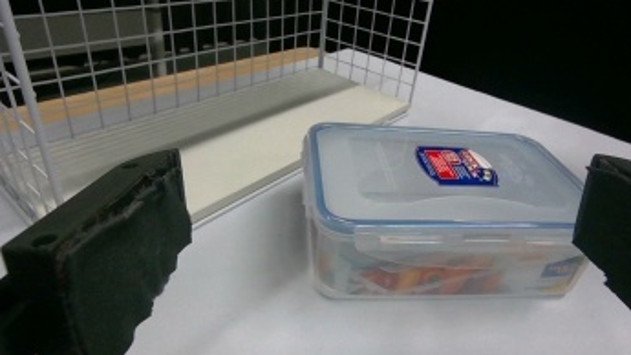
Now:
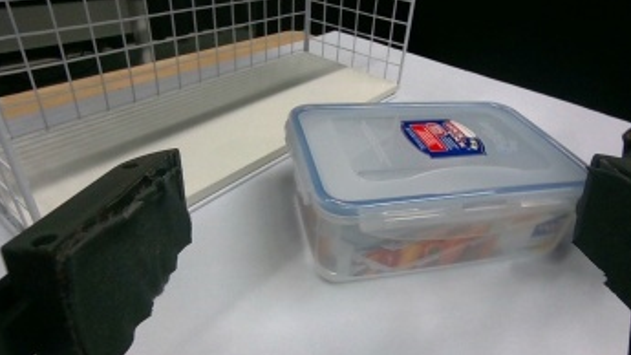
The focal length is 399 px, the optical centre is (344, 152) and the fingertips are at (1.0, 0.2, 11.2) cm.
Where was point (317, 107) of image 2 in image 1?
[335, 125]
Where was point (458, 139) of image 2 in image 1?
[471, 169]
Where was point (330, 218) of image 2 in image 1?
[329, 234]
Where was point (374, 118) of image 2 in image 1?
[390, 140]
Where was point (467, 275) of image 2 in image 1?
[470, 307]
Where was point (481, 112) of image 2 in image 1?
[504, 144]
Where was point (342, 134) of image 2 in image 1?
[355, 154]
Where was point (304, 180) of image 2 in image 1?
[309, 195]
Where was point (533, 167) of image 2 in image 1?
[546, 204]
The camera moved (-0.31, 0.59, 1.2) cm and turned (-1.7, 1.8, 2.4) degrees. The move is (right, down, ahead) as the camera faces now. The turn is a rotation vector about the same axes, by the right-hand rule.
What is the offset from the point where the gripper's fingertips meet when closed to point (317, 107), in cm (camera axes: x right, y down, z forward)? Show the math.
In image 1: (335, 125)
Lens distortion: small
Corrected for the turn = (335, 125) rotated by (1.7, -1.8, -2.4) degrees = (321, 114)
Disparity in y = 114 - 107 = 7 px, too small to triangulate
Depth ~ 29.8 cm
Right of the camera = (x - centre x) * depth / focal length = (317 - 344) * 29.8 / 399 = -2.0 cm
Down from the camera = (y - centre y) * depth / focal length = (107 - 152) * 29.8 / 399 = -3.4 cm
Offset = (right, down, depth) - fingertips = (-2.0, -3.4, 29.8) - (1.0, 0.2, 11.2) = (-3.0, -3.6, 18.6) cm
If I closed now, would that point be between the fingertips? no
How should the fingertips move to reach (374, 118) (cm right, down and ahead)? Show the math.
In image 1: (390, 140)
Lens distortion: small
Corrected for the turn = (390, 140) rotated by (1.7, -1.8, -2.4) degrees = (377, 127)
Disparity in y = 127 - 118 = 9 px, too small to triangulate
Depth ~ 29.0 cm
Right of the camera = (x - centre x) * depth / focal length = (374 - 344) * 29.0 / 399 = 2.2 cm
Down from the camera = (y - centre y) * depth / focal length = (118 - 152) * 29.0 / 399 = -2.5 cm
Offset = (right, down, depth) - fingertips = (2.2, -2.5, 29.0) - (1.0, 0.2, 11.2) = (1.2, -2.7, 17.8) cm
If I closed now, would that point be between the fingertips? no
